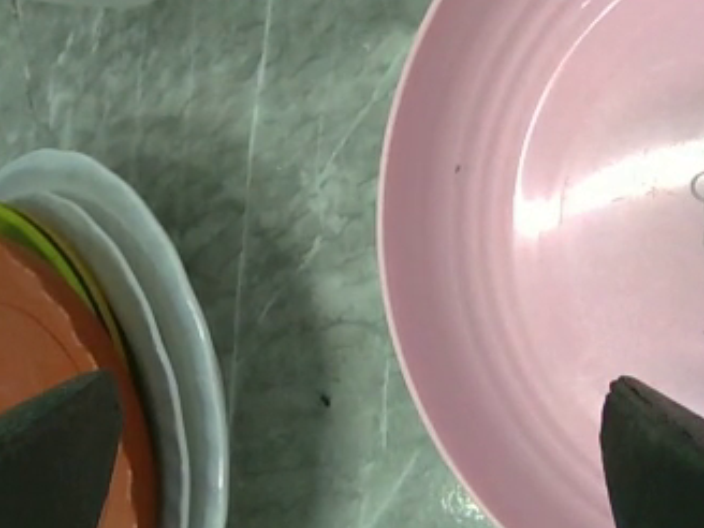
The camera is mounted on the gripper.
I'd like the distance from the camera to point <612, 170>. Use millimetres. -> I'd estimate 224 mm.
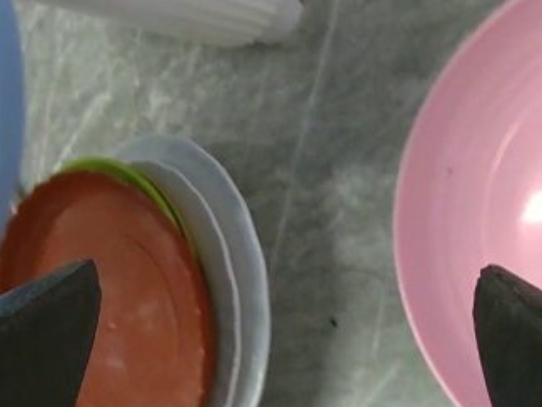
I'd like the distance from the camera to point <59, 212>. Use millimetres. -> I'd estimate 390 mm.
